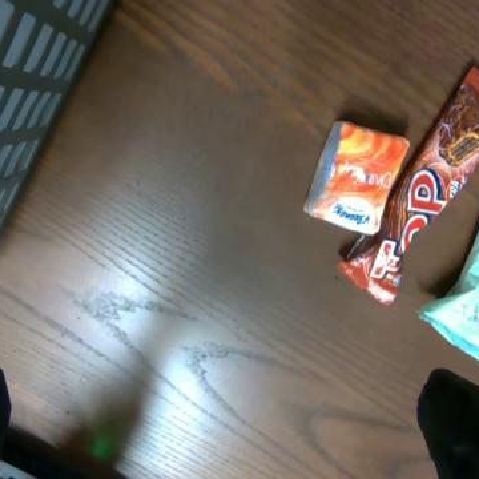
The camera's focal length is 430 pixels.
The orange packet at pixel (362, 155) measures 2 inches across.
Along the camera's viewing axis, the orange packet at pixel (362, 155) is 12 inches out.
